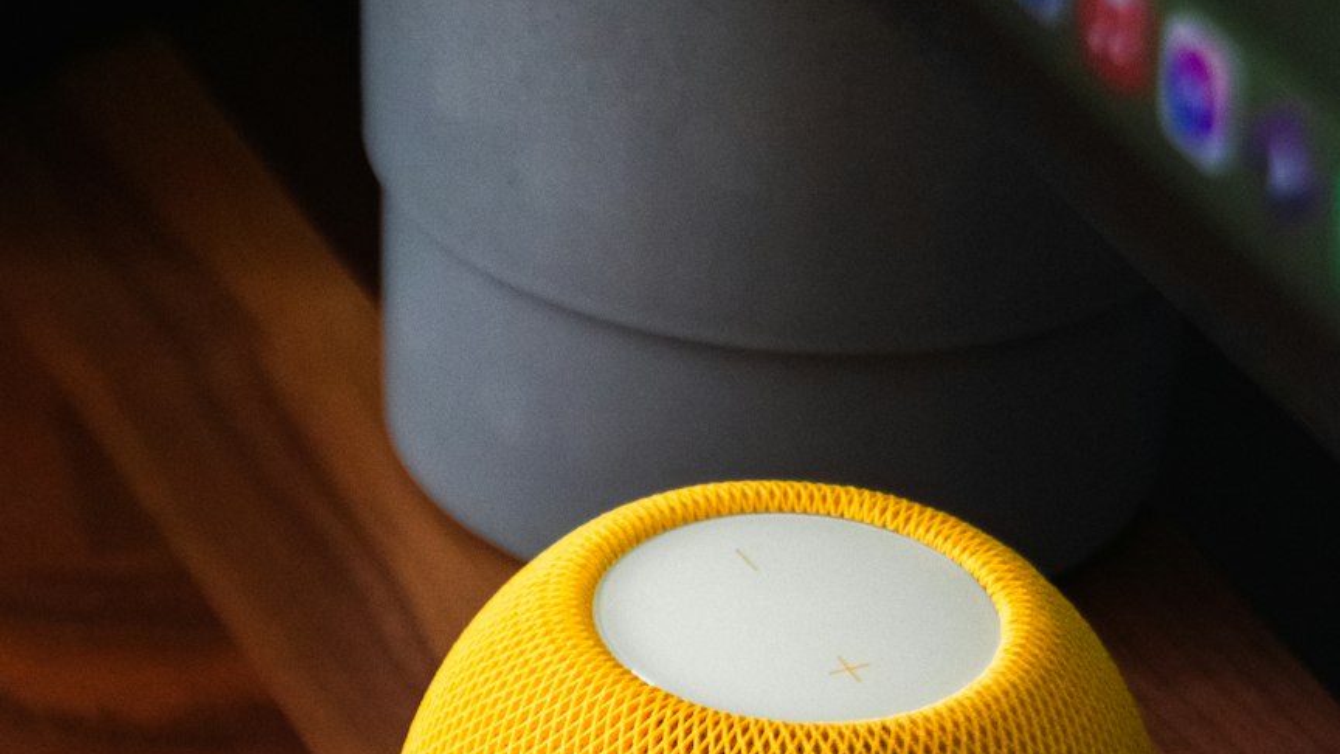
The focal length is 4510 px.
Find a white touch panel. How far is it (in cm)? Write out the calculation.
Position in the image: (797, 616)
Edge pixels: (593, 604), (1001, 633)
Apparent span = √((1001 - 593)² + (633 - 604)²) = 409 px
Physical span ≈ 5.2 cm
Depth = focal length × physical span / apparent span = 4510 × 5.2 / 409 = 57.3 cm
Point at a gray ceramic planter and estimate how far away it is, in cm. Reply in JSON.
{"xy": [703, 211], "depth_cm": 66.9}
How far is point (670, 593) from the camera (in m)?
0.579
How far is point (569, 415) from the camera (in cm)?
71.0
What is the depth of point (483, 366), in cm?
71.6
